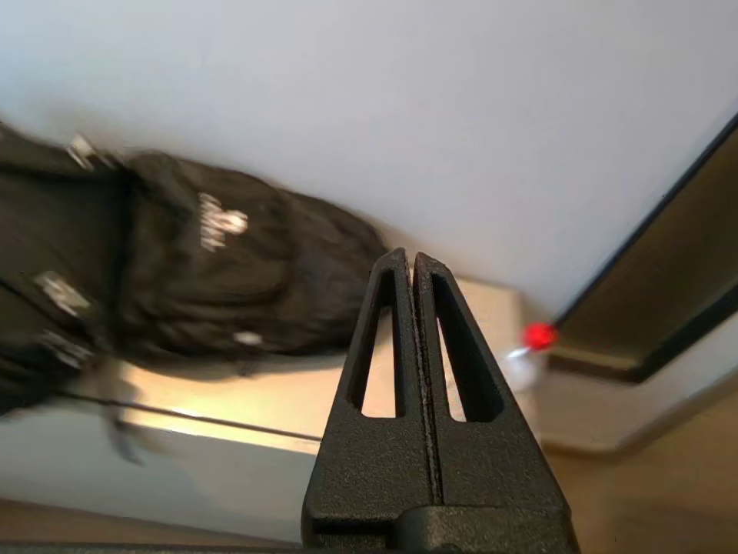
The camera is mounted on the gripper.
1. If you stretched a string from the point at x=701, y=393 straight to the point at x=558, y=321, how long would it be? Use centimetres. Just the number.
44.6
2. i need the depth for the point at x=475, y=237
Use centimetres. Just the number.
81.3
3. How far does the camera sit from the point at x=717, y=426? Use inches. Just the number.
66.4
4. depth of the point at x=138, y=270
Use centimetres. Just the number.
64.2
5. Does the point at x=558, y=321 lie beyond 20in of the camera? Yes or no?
Yes.
